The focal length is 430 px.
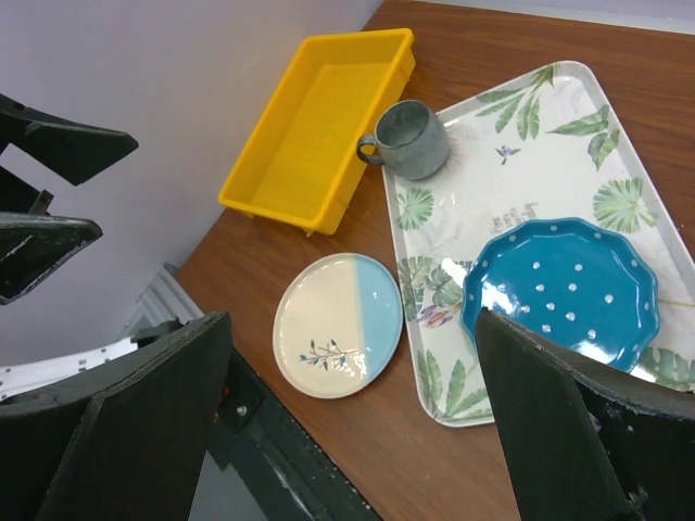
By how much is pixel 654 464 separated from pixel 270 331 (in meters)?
0.633

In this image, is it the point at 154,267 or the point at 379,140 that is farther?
the point at 154,267

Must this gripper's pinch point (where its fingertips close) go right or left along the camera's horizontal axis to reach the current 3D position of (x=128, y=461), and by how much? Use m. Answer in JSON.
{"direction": "left", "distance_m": 0.043}

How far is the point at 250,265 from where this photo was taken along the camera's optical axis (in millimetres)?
743

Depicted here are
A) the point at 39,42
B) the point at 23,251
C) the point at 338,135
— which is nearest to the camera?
the point at 23,251

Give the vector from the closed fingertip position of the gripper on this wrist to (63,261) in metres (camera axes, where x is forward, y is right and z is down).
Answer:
(0.126, -0.189, -0.022)

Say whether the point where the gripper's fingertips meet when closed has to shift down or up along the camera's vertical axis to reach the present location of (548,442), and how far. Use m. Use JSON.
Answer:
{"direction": "down", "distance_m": 0.021}

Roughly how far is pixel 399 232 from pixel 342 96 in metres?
0.337

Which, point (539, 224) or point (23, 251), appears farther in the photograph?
point (539, 224)

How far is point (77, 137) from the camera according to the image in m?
0.312

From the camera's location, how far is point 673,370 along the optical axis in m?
0.403

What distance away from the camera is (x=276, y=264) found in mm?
714

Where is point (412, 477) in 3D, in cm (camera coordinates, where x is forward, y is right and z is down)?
(48.7, 6.4, 24.1)

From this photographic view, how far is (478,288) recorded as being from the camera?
514 millimetres

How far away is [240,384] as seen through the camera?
641mm

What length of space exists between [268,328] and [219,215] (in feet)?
1.046

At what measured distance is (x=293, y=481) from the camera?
54.6 centimetres

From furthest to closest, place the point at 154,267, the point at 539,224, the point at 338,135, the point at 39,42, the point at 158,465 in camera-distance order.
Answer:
the point at 154,267, the point at 338,135, the point at 39,42, the point at 539,224, the point at 158,465

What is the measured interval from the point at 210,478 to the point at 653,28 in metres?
0.864

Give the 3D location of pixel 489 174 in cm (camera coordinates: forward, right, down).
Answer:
(58.3, 18.2, -12.7)

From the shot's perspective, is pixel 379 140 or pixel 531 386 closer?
pixel 531 386

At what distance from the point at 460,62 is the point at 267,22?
13.81 inches

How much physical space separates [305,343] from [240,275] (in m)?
0.206

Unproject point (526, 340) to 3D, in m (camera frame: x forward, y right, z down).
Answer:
(0.109, 0.044, 0.019)

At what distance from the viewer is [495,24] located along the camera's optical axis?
690mm

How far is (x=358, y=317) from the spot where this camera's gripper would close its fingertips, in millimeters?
443

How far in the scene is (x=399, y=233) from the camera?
61.0cm
